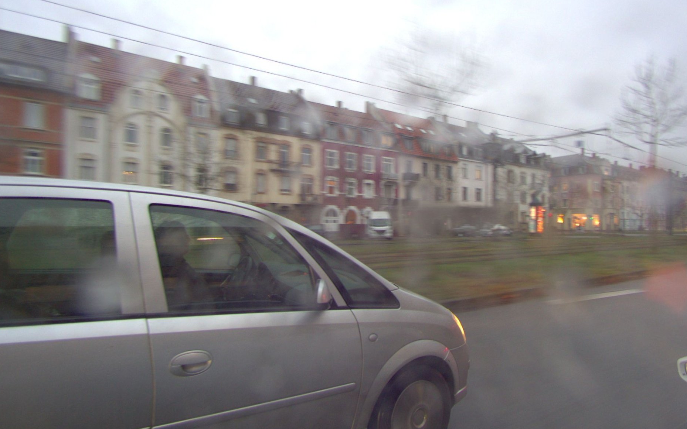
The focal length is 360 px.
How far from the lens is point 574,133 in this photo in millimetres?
19684

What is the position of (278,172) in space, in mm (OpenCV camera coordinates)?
(-7004, -4333, 39048)

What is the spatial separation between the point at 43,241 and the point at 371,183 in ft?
151

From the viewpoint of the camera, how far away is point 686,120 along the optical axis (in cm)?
1449

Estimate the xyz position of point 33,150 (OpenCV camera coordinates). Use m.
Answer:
(-24.52, -4.85, 28.75)

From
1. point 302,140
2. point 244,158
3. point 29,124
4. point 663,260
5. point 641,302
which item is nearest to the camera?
point 641,302

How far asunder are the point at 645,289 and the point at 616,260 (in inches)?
166

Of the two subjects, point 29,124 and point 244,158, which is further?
point 244,158

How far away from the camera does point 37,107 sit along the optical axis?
28942mm

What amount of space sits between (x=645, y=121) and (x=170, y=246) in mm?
19629

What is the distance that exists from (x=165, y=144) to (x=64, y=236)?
36.4 meters

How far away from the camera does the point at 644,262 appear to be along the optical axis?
11.3 m

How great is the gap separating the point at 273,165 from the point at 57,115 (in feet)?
61.1

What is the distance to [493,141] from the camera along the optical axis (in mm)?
27837

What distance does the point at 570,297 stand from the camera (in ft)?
23.8

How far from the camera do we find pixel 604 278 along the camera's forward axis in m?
9.11

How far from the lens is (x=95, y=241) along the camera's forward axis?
1.46 meters

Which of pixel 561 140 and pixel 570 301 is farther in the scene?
pixel 561 140

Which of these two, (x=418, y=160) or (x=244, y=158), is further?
(x=418, y=160)

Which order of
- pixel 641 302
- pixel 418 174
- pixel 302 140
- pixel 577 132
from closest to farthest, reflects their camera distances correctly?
pixel 641 302 < pixel 577 132 < pixel 302 140 < pixel 418 174

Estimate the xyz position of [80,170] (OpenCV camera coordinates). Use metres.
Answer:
(-22.06, -3.58, 30.54)

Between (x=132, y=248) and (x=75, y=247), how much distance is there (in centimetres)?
20

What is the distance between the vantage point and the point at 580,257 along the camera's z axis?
12.3 meters
